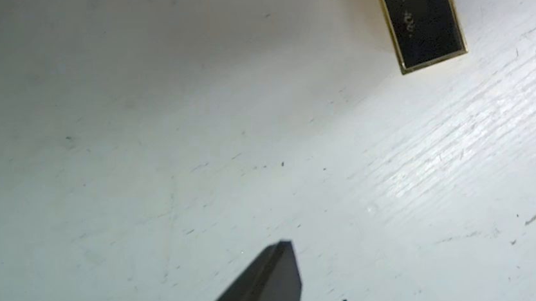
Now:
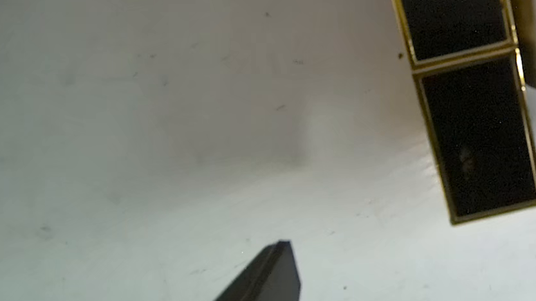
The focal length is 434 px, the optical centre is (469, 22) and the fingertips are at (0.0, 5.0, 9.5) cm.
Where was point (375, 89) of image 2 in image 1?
out of view
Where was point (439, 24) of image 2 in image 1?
out of view
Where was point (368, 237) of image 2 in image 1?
[339, 119]
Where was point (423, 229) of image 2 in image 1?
[382, 109]
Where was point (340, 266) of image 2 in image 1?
[319, 149]
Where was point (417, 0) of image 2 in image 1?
out of view
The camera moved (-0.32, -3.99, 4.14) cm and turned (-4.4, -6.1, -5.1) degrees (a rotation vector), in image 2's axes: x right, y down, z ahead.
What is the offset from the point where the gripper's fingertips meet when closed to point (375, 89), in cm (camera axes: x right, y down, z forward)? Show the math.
In image 1: out of view, so can't triangulate
Estimated depth ≈ 11.3 cm
Right of the camera ≈ -2.5 cm
Down from the camera ≈ 1.6 cm
From the fingertips = (right, down, depth) − fingertips = (-2.5, 1.6, 11.3) − (0.0, 5.0, 9.5) = (-2.5, -3.4, 1.8) cm
Between the fingers? no
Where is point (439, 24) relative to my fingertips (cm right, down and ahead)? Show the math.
In image 1: out of view, so can't triangulate
Estimated depth ≈ 8.8 cm
Right of the camera = (x − centre x) × depth ÷ focal length = (439 − 469) × 8.8 ÷ 434 = -0.6 cm
Down from the camera = (y − centre y) × depth ÷ focal length = (24 − 22) × 8.8 ÷ 434 = 0.0 cm
From the fingertips = (right, down, depth) − fingertips = (-0.6, 0.0, 8.8) − (0.0, 5.0, 9.5) = (-0.6, -5.0, -0.7) cm
Between the fingers? no
